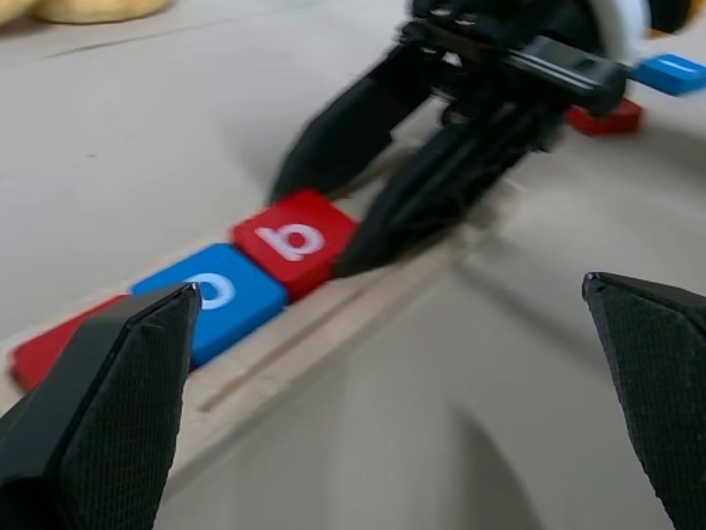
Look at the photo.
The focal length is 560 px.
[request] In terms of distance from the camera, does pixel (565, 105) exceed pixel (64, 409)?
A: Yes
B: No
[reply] A
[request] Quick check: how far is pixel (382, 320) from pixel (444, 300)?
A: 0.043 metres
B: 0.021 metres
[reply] B
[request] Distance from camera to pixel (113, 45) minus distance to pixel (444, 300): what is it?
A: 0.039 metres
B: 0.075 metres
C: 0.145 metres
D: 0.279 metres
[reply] C
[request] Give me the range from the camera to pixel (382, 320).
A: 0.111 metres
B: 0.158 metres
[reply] B
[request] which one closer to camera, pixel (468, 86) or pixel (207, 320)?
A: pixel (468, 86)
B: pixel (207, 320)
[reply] B
